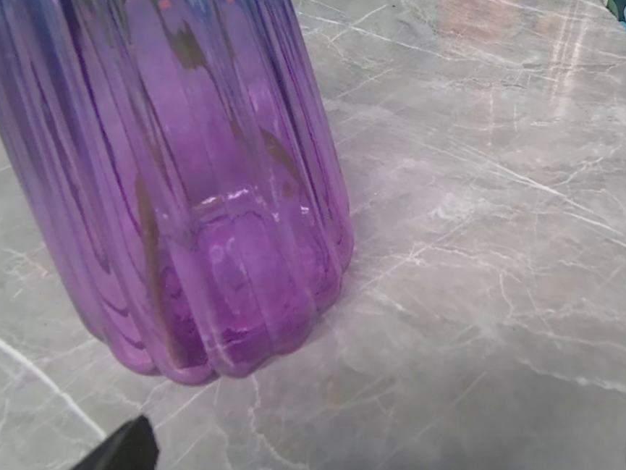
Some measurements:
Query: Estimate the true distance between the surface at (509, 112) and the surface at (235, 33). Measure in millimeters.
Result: 213 millimeters
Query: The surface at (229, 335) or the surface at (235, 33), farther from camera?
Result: the surface at (229, 335)
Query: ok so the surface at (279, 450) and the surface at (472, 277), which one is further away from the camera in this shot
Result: the surface at (472, 277)
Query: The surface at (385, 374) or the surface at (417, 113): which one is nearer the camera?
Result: the surface at (385, 374)
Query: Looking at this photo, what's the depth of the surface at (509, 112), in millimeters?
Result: 286 millimeters
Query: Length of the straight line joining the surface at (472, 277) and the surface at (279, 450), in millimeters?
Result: 105 millimeters
